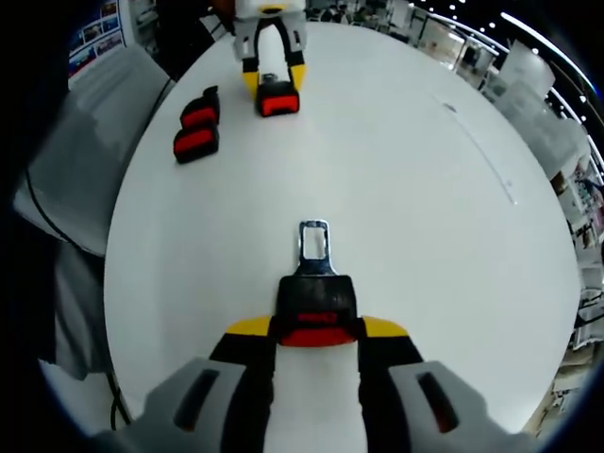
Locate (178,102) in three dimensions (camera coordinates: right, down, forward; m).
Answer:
(-0.237, -0.235, 0.251)

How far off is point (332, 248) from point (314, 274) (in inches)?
1.07

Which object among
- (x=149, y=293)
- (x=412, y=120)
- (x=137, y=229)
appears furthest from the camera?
(x=412, y=120)

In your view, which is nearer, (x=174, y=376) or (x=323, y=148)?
(x=174, y=376)

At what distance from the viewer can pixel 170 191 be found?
6.64 inches

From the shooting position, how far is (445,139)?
237mm

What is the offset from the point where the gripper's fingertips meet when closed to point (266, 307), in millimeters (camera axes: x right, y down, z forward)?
(-34, -7, 7)

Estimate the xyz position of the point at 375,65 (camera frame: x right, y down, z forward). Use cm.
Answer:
(17.1, -42.4, 35.9)

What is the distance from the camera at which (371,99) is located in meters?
0.259

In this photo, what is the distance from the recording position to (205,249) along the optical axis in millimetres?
147

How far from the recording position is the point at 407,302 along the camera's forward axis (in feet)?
0.452

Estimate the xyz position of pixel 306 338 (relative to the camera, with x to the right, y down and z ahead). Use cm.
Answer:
(-0.1, 6.2, 10.3)

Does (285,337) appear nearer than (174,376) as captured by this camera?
No

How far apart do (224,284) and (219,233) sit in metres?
0.043

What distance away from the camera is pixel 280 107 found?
208 mm

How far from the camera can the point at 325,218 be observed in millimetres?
164

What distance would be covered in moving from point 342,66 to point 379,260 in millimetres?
423

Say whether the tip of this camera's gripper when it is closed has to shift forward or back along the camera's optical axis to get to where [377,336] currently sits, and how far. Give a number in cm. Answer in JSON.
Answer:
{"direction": "back", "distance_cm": 4.7}

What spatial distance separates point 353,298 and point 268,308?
6.0 centimetres

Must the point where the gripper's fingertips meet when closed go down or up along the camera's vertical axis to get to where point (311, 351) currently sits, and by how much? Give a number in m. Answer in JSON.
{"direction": "down", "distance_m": 0.023}

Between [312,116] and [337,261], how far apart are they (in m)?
0.184

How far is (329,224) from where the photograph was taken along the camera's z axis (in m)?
0.162

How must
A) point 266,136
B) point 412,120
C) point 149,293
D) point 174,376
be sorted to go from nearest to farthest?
point 174,376
point 149,293
point 266,136
point 412,120

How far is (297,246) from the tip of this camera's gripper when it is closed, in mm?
58

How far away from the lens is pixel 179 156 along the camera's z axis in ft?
0.557

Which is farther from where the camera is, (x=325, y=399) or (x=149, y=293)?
(x=149, y=293)

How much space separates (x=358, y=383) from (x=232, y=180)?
0.203 m
